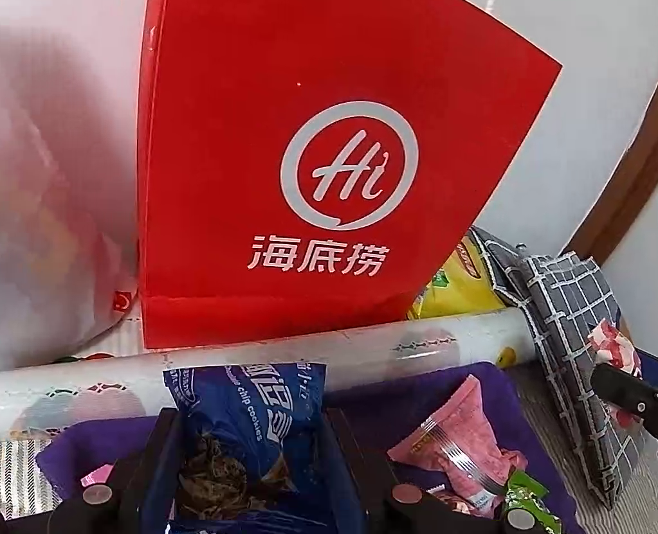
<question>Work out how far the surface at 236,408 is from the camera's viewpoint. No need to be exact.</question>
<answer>10cm.</answer>
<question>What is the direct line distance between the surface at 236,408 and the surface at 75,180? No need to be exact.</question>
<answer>24cm.</answer>
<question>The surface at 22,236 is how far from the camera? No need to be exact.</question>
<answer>15cm.</answer>
